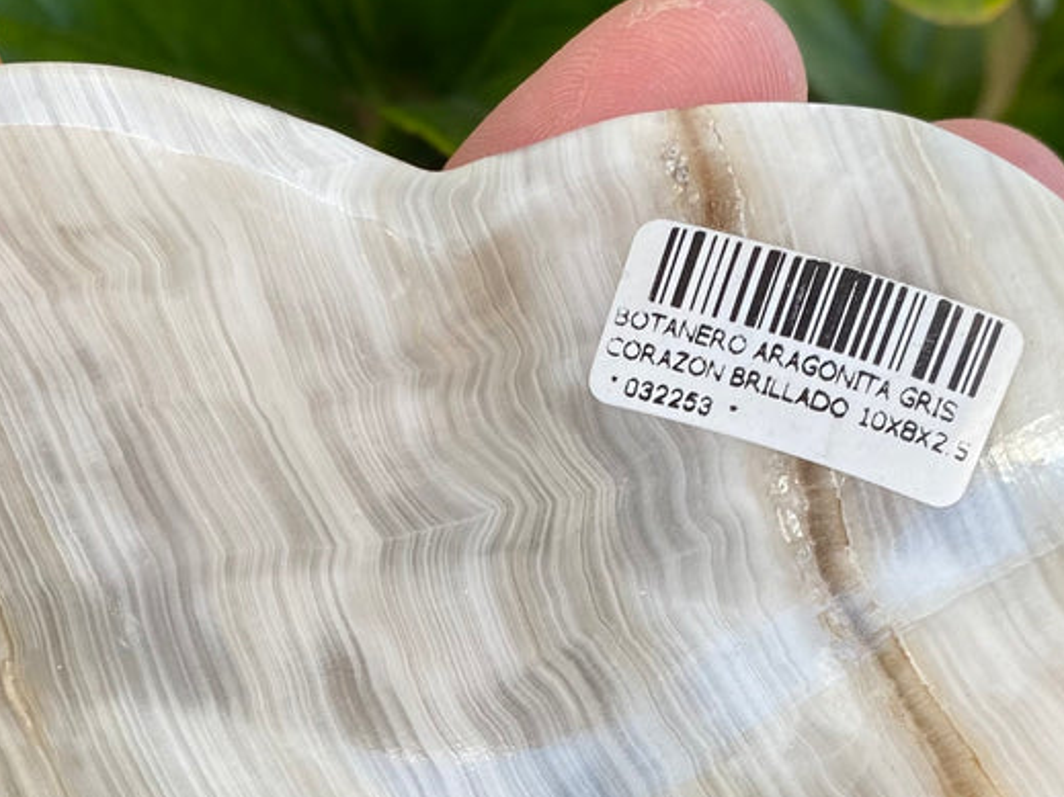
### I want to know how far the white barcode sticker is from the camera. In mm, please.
176 mm.

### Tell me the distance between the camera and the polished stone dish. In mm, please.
183 mm.

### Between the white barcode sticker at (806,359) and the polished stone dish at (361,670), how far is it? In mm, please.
35 mm.

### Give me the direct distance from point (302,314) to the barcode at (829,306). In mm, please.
33 mm.

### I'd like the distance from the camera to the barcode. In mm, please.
176 mm.

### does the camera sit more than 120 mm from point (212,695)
Yep.

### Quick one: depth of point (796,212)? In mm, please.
176 mm.

